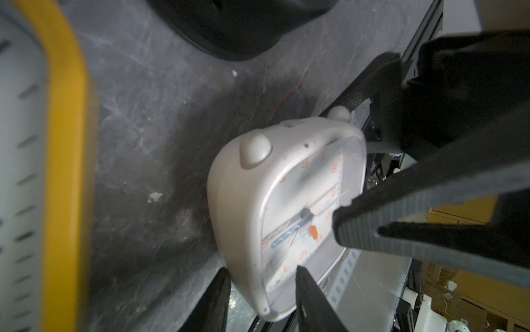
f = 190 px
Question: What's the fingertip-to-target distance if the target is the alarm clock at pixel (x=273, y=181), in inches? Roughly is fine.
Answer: 2 inches away.

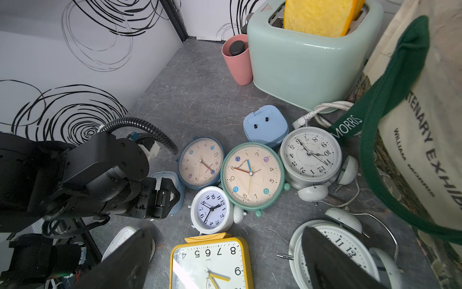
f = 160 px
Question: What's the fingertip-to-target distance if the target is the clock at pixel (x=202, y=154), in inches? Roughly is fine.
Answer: 12 inches away.

